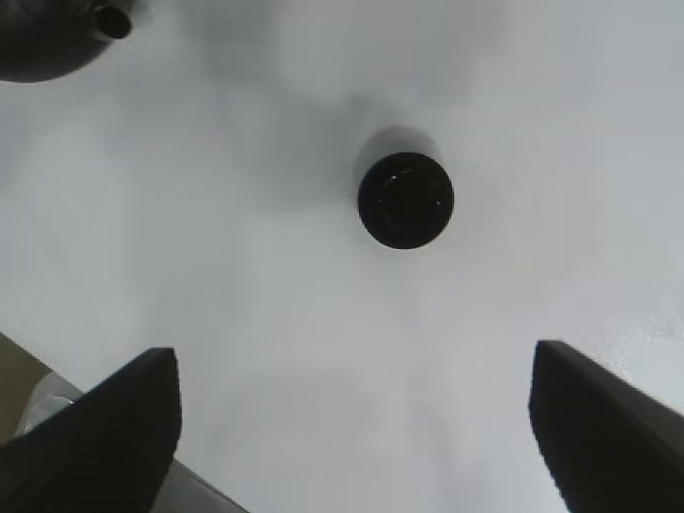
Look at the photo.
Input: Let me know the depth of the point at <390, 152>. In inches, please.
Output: 12.9 inches.
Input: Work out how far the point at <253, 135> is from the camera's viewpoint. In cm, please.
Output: 34.8 centimetres.
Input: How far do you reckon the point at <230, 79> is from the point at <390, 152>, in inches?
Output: 4.6 inches.
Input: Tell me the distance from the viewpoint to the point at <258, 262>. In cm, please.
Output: 34.4 centimetres.
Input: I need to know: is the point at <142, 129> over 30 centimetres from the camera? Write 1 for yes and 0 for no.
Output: 1
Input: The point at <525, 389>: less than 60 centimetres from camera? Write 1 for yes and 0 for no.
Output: 1
